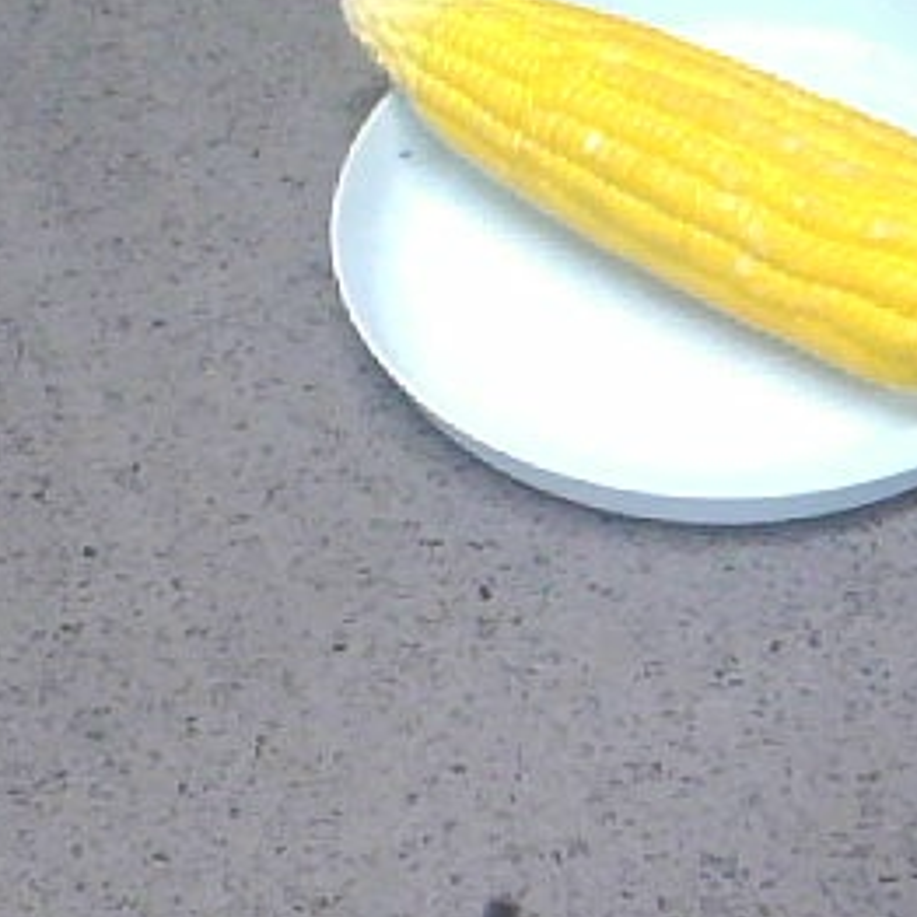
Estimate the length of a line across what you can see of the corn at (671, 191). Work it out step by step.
True size ≈ 4.7 cm
Edges: (639, 265), (729, 59)
Size in pixels = √((729 − 639)² + (265 − 59)²) = 225 px
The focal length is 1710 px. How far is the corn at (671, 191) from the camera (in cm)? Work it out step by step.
Depth = focal length × true size ÷ size in pixels = 1710 × 4.7 ÷ 225 = 35.7 cm
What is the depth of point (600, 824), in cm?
33.0
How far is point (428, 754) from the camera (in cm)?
34.2
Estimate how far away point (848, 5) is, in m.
0.441
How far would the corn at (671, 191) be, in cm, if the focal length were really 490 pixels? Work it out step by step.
Depth = focal length × true size ÷ size in pixels = 490 × 4.7 ÷ 225 = 10.2 cm
